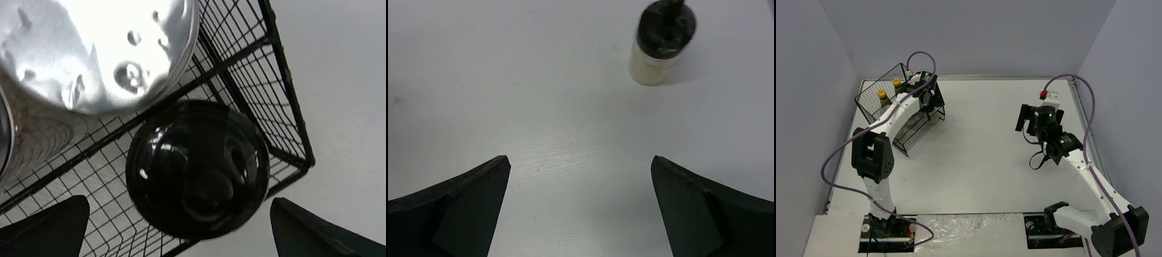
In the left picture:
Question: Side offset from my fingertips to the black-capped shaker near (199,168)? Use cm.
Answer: right 0.9 centimeters

